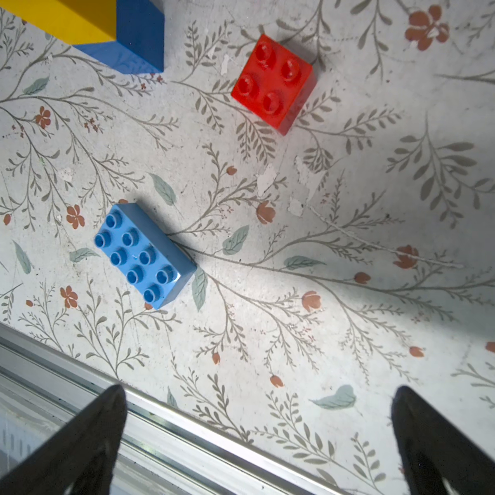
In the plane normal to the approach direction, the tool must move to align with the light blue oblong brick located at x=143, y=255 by 76 mm to the left and 3 mm up.
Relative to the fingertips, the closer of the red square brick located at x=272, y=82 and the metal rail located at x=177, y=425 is the red square brick.
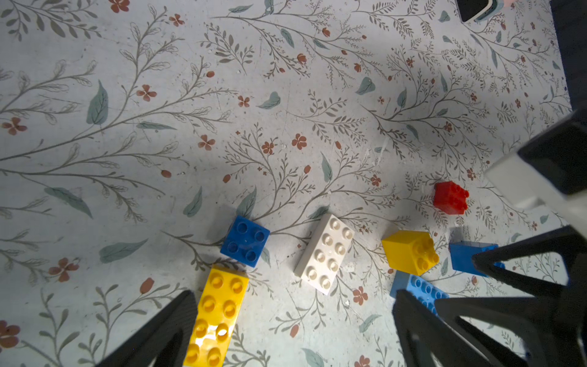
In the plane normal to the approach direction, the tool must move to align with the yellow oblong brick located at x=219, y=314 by 58 mm to the left and 70 mm down.
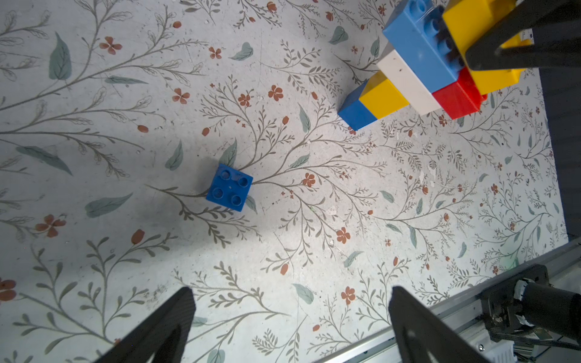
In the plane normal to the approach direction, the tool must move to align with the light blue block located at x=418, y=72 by 101 mm to the right and 88 mm up.
